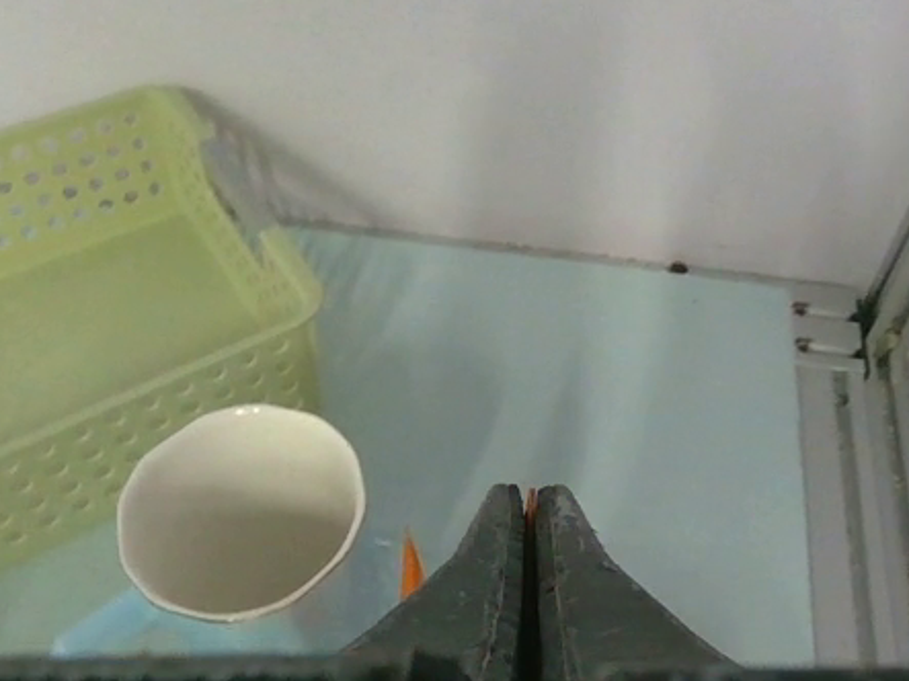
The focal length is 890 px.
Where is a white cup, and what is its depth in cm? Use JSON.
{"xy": [239, 515], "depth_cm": 33.1}
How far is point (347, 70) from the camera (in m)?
0.48
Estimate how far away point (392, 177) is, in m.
0.53
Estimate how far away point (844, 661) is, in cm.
40.3
